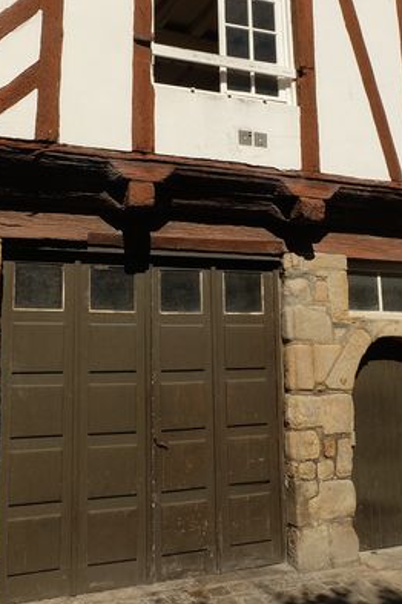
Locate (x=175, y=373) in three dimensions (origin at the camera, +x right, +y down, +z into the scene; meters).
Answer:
(-0.18, 0.51, 5.37)

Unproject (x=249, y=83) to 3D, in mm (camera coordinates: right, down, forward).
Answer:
(391, -1759, 5671)

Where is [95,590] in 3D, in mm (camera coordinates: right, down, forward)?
(-692, 1884, 5049)

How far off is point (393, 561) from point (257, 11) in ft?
14.6

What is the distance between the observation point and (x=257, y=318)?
18.6 feet

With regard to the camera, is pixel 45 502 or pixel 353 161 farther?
pixel 353 161

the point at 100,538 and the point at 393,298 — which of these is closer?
the point at 100,538

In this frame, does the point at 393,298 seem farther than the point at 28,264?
Yes

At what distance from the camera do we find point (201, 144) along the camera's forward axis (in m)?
5.32

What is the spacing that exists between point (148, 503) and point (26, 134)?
2.68m

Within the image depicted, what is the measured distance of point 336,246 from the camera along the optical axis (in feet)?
19.3

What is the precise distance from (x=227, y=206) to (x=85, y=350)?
1498mm

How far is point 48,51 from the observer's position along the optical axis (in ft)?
16.1

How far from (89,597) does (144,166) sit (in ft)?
9.41

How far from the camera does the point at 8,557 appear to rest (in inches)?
191

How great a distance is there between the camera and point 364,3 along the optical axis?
19.7 ft

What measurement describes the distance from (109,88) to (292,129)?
1.51m

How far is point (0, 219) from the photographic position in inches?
191

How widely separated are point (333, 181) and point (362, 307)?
1.16 metres

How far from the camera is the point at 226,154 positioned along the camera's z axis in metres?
5.39

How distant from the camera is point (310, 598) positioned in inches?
199
